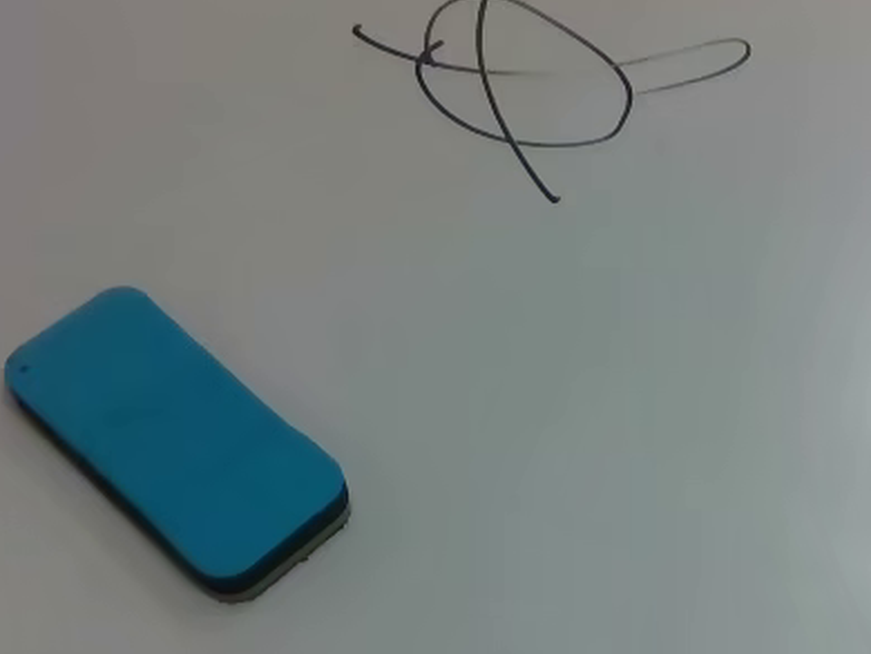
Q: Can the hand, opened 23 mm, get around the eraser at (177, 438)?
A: No.
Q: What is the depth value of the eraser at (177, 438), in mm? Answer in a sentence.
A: The distance from the camera to the eraser at (177, 438) is 396 mm.
